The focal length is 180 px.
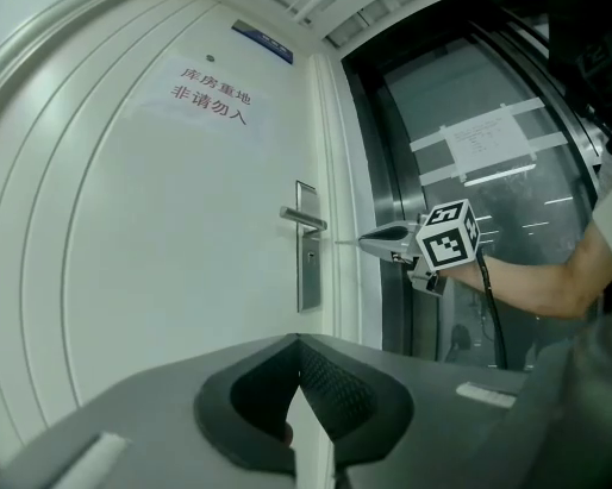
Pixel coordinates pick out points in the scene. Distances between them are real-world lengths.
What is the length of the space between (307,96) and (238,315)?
2.429 feet

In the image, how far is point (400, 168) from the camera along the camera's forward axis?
726 millimetres

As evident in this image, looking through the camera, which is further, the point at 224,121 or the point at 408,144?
the point at 408,144

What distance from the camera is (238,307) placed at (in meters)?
0.304

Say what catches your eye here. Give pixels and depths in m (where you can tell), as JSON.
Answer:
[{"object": "lock plate", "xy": [308, 258], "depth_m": 0.432}, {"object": "key", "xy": [347, 240]}]

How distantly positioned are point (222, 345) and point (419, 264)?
14.39 inches

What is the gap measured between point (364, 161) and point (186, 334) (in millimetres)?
824

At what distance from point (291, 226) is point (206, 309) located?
25.3 centimetres

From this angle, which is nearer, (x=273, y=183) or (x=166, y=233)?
(x=166, y=233)

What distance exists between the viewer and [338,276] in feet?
1.513

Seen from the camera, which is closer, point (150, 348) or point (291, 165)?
point (150, 348)

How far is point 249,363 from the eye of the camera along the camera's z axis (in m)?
0.068

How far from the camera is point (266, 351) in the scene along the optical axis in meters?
0.080

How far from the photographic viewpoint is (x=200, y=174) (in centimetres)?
28.4

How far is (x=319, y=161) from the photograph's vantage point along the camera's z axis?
1.708 feet

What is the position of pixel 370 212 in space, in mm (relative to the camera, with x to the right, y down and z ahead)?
(246, -122, 654)

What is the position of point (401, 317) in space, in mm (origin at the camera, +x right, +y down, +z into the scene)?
(340, 255, 565)

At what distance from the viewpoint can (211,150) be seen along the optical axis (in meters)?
0.301
